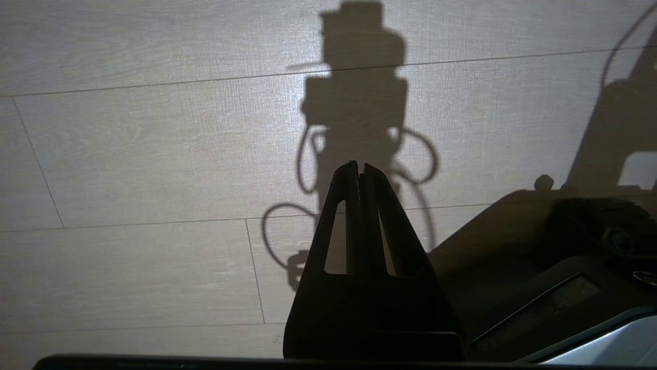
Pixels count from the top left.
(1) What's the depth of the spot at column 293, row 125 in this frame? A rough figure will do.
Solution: Approximately 44cm.
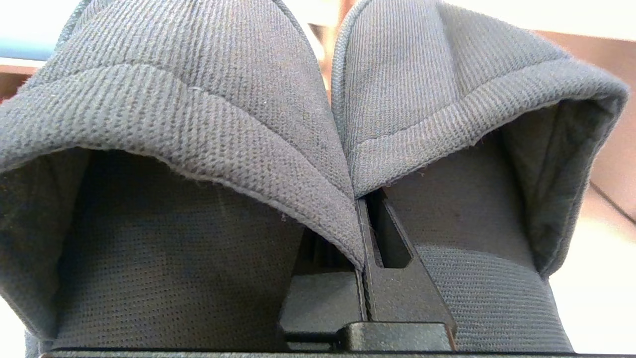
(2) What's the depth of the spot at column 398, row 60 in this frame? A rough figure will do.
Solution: Approximately 16cm.
